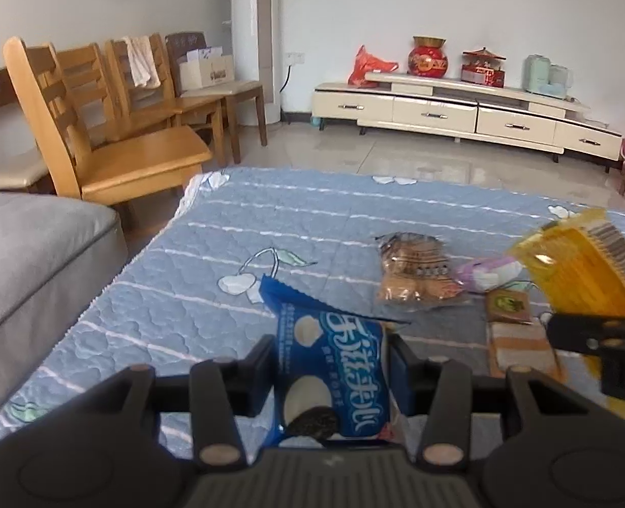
- Along the viewing direction, how far away is the quilted tabletop at (285, 215)?
- Around 46.7 cm.
- which one is more distant the blue cookie pack at (332, 381) or the small green-label pack at (508, 305)
- The small green-label pack.
- Looking at this photo, what's the depth of pixel (510, 62)?
- Around 204.6 cm.
- Tell me the distance between the blue cookie pack at (332, 381) and the small green-label pack at (508, 305).
- Around 23.0 cm.
- How far is the pale purple pack at (485, 270) from me, looking through this camera?
- Around 30.8 cm.
- Which is closest to the camera between pixel (308, 348) and pixel (204, 310)?
- Pixel (308, 348).
- Is pixel (560, 150) farther from the camera than pixel (200, 244)? (yes/no)
- Yes.
- What's the camera depth reading for pixel (450, 222)?
- Around 43.6 cm.
